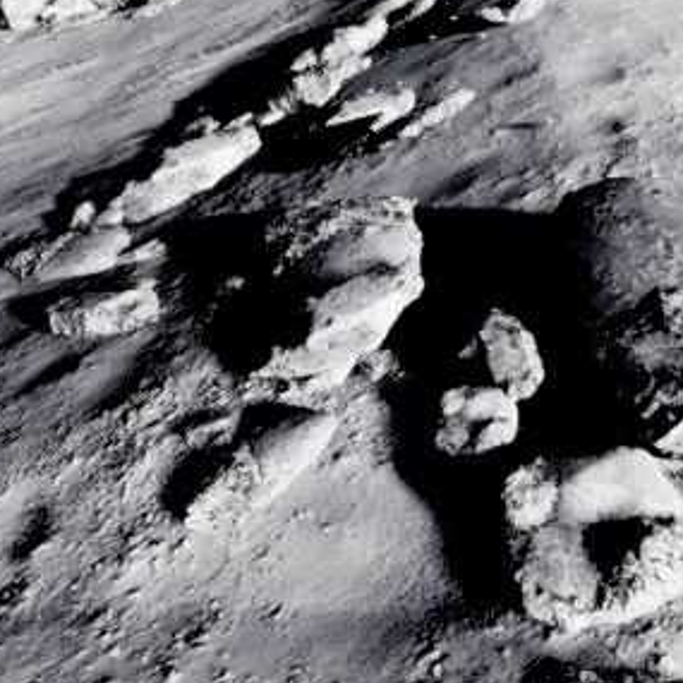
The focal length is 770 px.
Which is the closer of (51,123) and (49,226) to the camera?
(49,226)

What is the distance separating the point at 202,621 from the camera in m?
4.08

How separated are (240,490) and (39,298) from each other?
469cm

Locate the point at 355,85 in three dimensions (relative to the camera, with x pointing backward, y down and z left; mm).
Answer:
(-10993, -3522, -125)

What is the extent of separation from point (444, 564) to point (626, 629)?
0.90 metres

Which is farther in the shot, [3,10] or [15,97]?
[3,10]

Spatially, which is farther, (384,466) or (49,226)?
(49,226)

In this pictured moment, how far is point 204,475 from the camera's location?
476cm

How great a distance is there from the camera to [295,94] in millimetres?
10688

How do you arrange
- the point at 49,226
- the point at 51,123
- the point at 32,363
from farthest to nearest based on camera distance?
the point at 51,123 → the point at 49,226 → the point at 32,363

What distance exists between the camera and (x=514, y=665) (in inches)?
143

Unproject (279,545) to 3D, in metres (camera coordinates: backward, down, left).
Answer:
(-4.40, 1.19, 0.38)

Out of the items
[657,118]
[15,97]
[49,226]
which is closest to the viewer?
[657,118]

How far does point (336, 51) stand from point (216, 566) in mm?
9231

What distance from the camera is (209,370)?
5.70 meters

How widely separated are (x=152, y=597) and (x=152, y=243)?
4822 mm

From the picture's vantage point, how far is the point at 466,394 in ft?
15.8

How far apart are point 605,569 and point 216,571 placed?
2.04m

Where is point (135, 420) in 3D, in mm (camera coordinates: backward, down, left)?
(-5417, 581, 1517)

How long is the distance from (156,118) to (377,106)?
7024 mm

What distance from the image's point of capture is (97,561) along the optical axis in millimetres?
4505

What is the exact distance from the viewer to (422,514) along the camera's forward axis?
174 inches

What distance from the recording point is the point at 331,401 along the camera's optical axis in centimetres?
523
